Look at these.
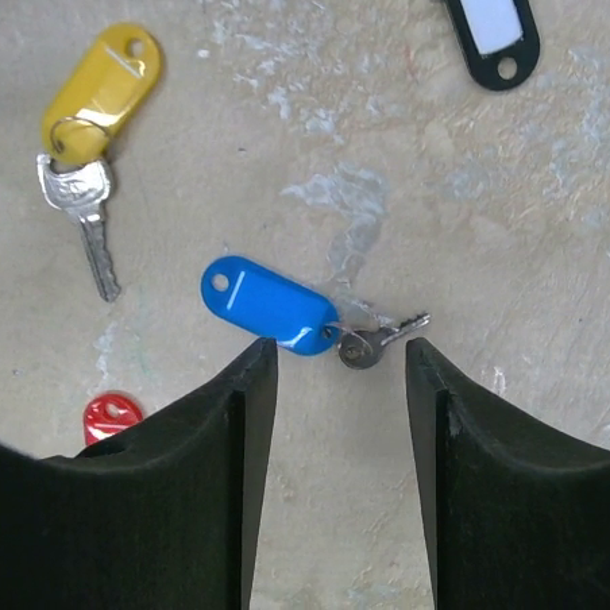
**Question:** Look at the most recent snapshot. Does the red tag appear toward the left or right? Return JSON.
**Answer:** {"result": "left"}

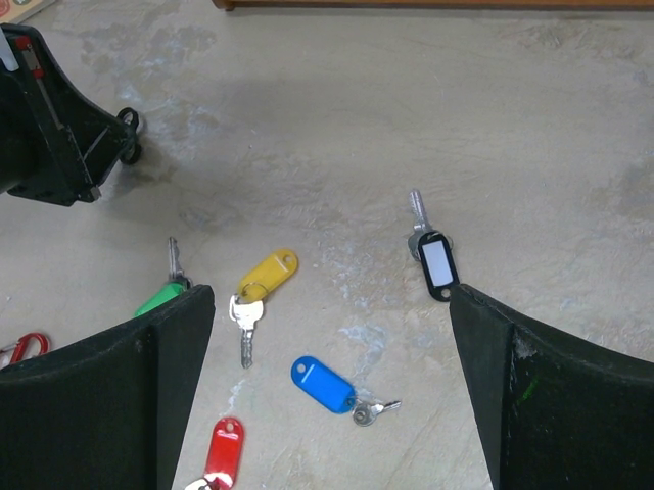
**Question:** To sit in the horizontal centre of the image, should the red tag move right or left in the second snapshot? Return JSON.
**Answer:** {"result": "right"}

